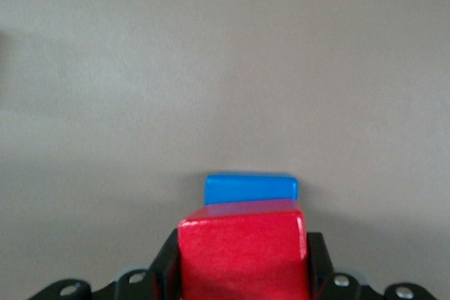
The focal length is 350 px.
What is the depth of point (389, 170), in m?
0.234
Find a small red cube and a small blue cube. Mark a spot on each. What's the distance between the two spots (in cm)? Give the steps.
Small red cube: at (243, 271), depth: about 14.0 cm
Small blue cube: at (251, 187), depth: about 18.6 cm
Difference in the image plane: about 2.6 cm
Depth difference = 18.6 - 14.0 = 4.6 cm
Distance = sqrt(difference in the image plane^2 + depth difference^2) = sqrt(2.6^2 + 4.6^2) = 5.3 cm
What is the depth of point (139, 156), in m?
0.229
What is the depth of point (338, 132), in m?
0.235
